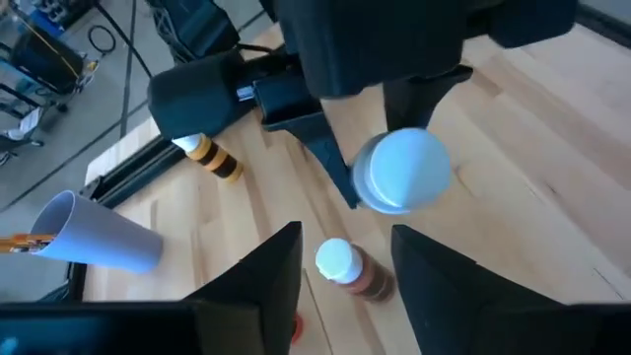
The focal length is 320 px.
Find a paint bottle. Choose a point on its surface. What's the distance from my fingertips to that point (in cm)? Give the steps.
Where the fingertips would meet: at (348, 236), depth ≈ 11.0 cm
Paint bottle: at (349, 267), depth ≈ 20.7 cm
Ahead = object depth - fingertip depth = 20.7 - 11.0 = 9.7 cm
Right of the fingertips ≈ 1.0 cm
Down from the fingertips ≈ 3.8 cm
Total distance = √(ahead² + right² + down²) = √(9.7² + 1.0² + 3.8²) = 10.5 cm
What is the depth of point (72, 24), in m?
4.385
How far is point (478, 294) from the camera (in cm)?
6.1
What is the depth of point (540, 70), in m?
0.311
